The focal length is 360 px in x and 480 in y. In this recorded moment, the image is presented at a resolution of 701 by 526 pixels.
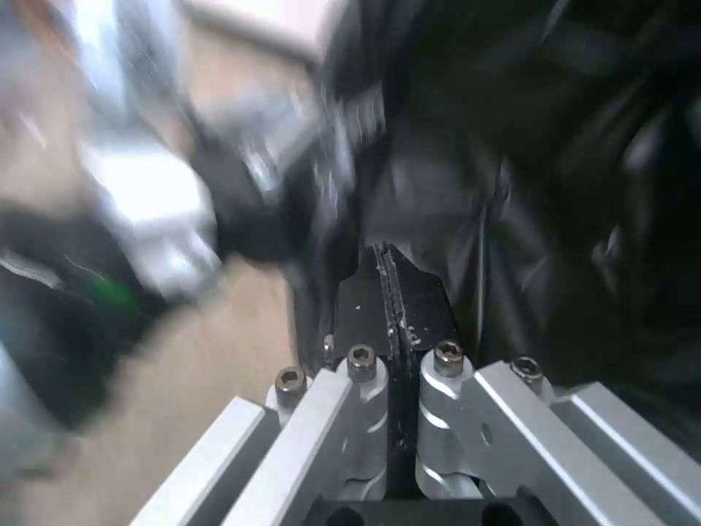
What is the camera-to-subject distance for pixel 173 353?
67.4cm

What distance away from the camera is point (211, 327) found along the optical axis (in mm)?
676

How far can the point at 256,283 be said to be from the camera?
0.683 meters
